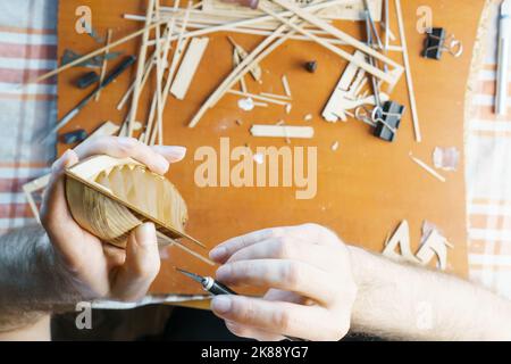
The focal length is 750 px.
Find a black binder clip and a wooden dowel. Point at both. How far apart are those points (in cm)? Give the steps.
Black binder clip: at (441, 44), depth ≈ 94.6 cm
Wooden dowel: at (92, 54), depth ≈ 90.8 cm
Difference across the image ≈ 43.2 cm
Depth difference = 94.6 - 90.8 = 3.8 cm
Straight-line distance = sqrt(difference across the image^2 + depth difference^2) = sqrt(43.2^2 + 3.8^2) = 43.4 cm
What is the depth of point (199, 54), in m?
0.921
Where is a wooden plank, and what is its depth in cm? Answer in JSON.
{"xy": [189, 67], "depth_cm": 92.0}
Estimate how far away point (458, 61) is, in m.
0.956
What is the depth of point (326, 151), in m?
0.933
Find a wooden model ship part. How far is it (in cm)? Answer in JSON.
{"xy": [125, 201], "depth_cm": 67.8}
